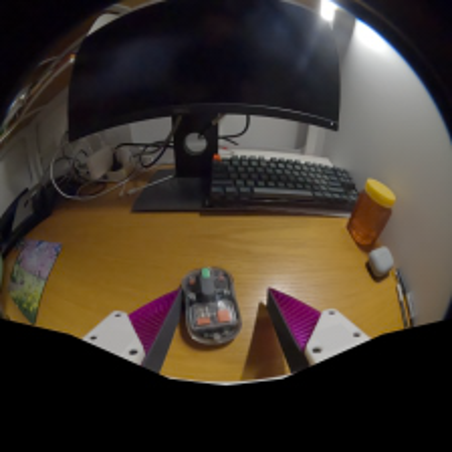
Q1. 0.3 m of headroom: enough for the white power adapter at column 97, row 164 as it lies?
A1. Yes.

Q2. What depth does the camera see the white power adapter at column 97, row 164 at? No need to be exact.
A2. 0.39 m.

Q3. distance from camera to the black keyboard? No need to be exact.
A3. 0.31 m.

